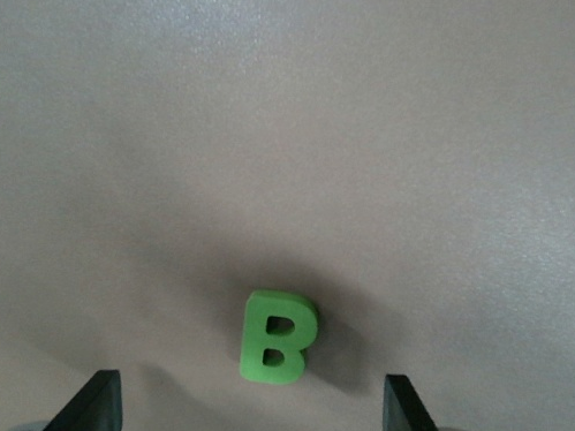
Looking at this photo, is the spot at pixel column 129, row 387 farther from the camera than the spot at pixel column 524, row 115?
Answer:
Yep
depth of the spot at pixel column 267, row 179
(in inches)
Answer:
5.9 in
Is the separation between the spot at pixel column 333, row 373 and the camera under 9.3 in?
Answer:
Yep
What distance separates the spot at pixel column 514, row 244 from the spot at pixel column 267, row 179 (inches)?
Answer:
3.3 in
